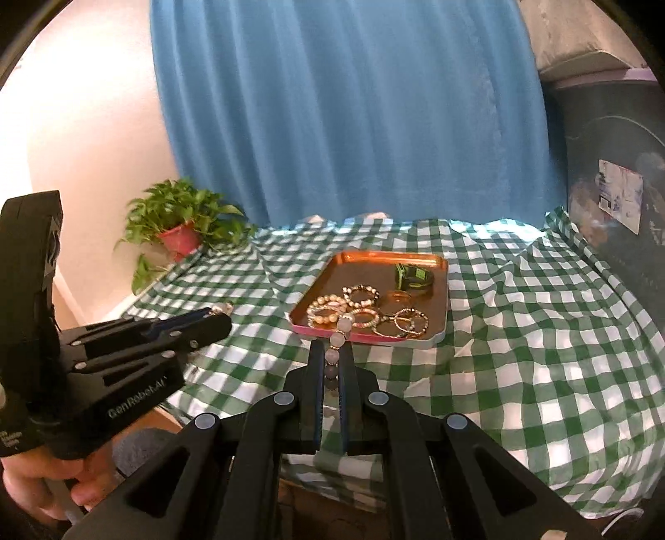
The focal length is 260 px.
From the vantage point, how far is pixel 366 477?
0.632 ft

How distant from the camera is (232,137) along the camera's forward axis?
683 millimetres

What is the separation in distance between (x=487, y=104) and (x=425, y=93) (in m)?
0.155

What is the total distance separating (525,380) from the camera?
0.221 m

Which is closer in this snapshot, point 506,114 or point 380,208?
point 506,114

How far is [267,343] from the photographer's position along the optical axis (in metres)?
0.388

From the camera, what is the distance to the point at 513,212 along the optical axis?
1.757 ft

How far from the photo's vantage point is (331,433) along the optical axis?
0.801 ft

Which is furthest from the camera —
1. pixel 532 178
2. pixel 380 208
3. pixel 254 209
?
pixel 254 209

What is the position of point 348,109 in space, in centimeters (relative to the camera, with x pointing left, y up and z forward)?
(-4.6, 47.9, 59.0)

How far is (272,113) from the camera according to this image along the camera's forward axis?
0.636 metres

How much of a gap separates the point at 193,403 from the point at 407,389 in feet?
0.963

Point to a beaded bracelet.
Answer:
(339,337)

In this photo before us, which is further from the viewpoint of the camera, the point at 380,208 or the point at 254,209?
the point at 254,209

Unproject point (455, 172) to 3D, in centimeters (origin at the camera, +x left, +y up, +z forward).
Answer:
(-30.8, 27.0, 53.7)

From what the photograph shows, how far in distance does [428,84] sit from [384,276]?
47.5 cm

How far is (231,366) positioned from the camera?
358mm

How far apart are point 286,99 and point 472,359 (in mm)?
802
